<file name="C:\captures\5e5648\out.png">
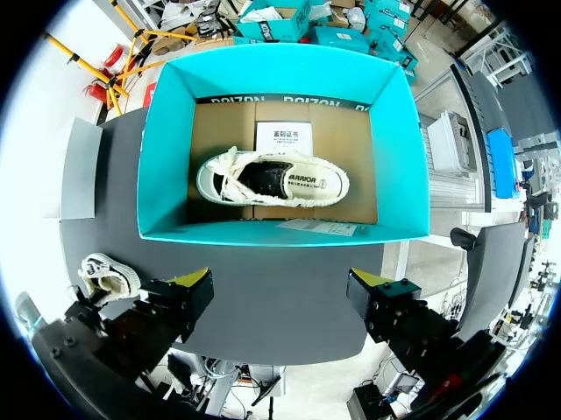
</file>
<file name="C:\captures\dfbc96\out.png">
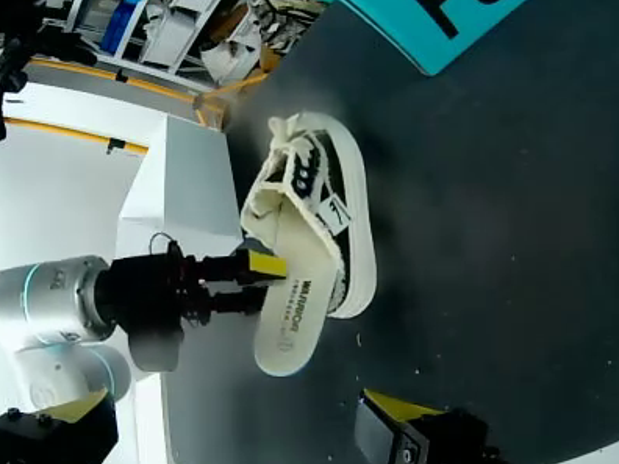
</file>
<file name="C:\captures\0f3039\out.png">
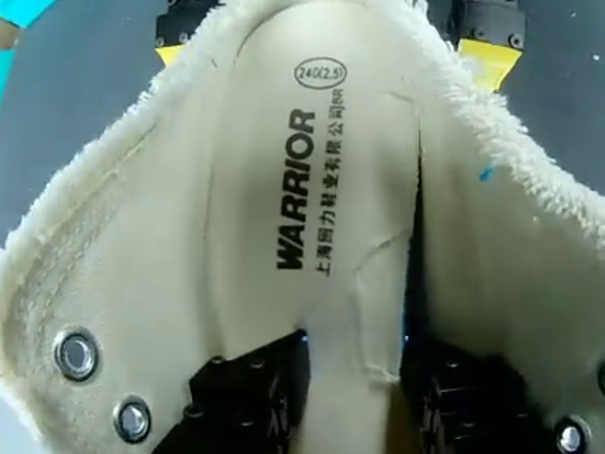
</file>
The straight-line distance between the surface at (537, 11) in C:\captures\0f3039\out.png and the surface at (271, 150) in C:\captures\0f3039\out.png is 13.8 centimetres.
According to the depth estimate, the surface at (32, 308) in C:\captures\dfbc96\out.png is 24.3 centimetres from the camera.
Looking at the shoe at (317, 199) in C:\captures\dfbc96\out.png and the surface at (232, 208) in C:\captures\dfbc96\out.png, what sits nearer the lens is the shoe at (317, 199) in C:\captures\dfbc96\out.png.
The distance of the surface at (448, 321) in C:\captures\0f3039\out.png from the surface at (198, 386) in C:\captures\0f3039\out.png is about 7.4 centimetres.
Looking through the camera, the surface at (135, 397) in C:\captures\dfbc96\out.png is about 127.8 centimetres away.
